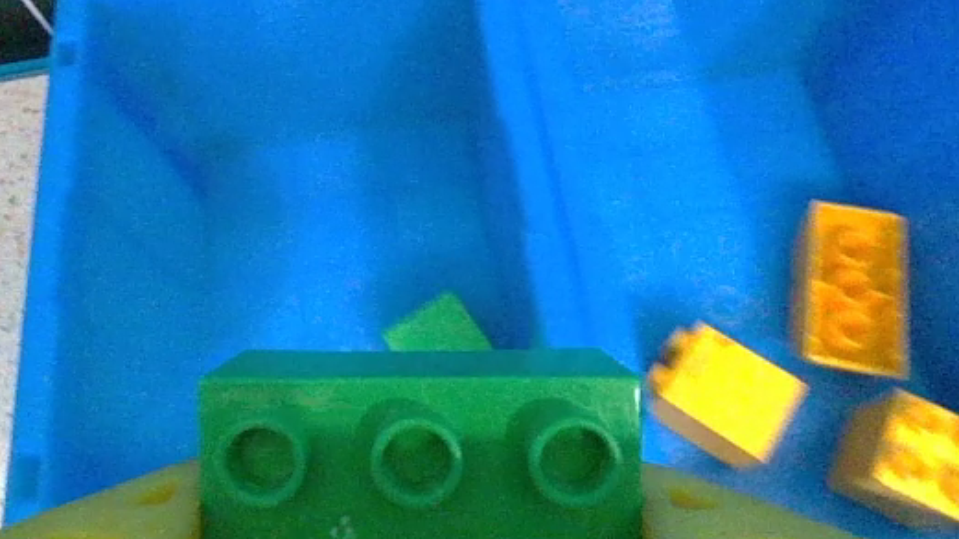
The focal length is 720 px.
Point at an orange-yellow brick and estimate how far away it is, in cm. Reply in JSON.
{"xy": [915, 462], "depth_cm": 22.1}
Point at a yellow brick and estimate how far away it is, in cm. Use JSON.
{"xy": [724, 398], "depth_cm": 24.3}
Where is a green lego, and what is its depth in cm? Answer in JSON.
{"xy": [413, 508], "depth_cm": 7.3}
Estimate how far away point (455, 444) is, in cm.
7.3
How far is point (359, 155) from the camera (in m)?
0.331
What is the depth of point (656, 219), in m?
0.304
